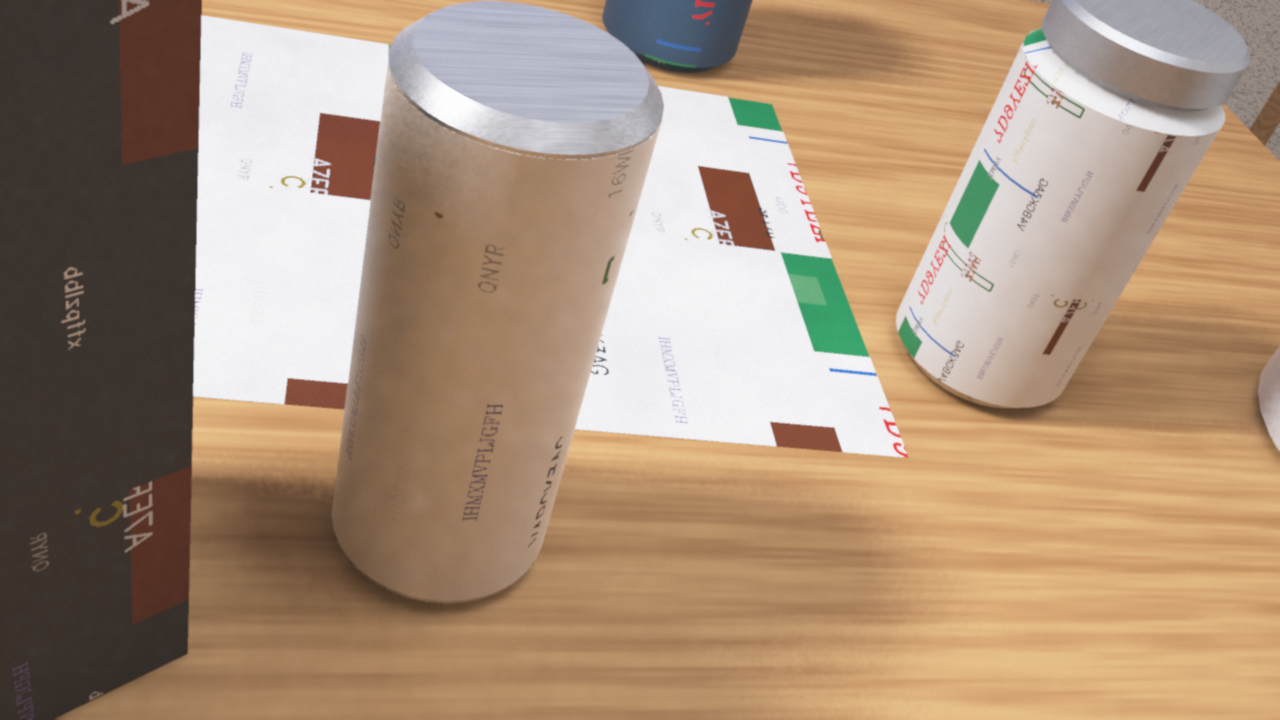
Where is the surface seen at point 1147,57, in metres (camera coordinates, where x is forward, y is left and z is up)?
(0.339, -0.134, 0.080)

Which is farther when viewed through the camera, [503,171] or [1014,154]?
[1014,154]

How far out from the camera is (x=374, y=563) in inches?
11.80

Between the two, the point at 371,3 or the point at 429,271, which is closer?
the point at 429,271

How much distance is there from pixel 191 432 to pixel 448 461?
0.056 meters

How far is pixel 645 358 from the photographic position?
39.7cm

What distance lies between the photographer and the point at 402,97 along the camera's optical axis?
23.1 centimetres

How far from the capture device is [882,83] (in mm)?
589

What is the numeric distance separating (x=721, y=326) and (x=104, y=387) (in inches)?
9.21

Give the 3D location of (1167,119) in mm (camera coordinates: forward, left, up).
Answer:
(349, -143, 65)

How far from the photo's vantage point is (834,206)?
495 millimetres

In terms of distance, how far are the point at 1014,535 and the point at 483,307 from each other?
0.200 m

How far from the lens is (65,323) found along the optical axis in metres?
0.203

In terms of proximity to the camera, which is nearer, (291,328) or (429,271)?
(429,271)

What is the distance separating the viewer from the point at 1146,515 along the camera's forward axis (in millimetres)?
397

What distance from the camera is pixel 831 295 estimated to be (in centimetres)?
44.8

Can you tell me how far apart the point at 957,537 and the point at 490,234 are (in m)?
0.194

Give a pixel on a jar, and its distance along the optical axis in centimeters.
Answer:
[1066, 193], 36.4 centimeters
